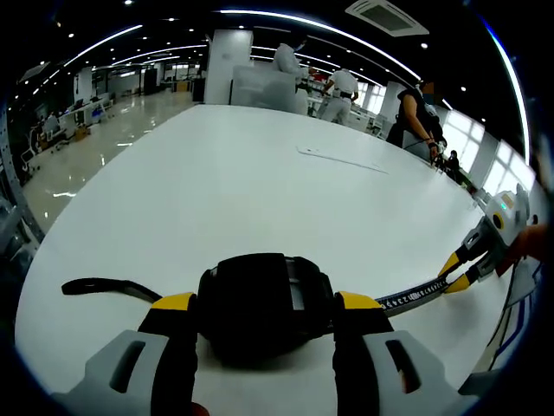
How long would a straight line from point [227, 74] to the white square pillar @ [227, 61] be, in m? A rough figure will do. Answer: 0.37
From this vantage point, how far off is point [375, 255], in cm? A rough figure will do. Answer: 22
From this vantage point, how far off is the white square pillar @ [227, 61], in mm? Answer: 3097
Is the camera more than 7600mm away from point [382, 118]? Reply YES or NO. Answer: NO
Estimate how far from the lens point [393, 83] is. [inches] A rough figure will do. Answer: 155
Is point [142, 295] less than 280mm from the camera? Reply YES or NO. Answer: YES
